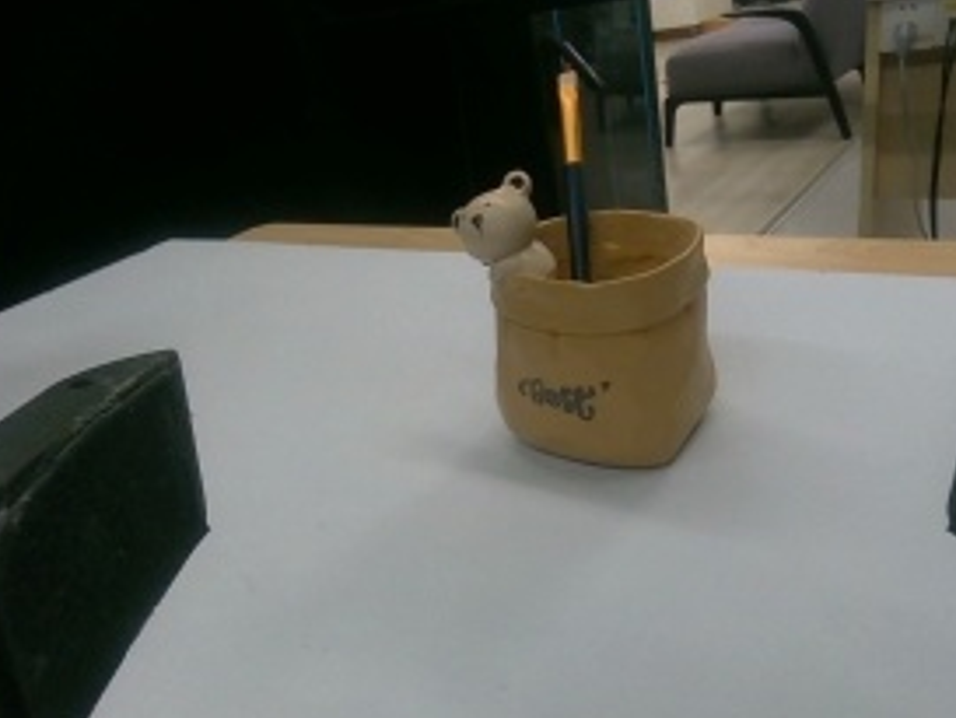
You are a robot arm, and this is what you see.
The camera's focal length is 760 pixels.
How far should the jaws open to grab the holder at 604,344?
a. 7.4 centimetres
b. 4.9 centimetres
a
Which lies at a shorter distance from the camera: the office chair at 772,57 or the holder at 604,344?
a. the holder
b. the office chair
a
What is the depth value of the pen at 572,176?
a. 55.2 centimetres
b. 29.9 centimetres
b
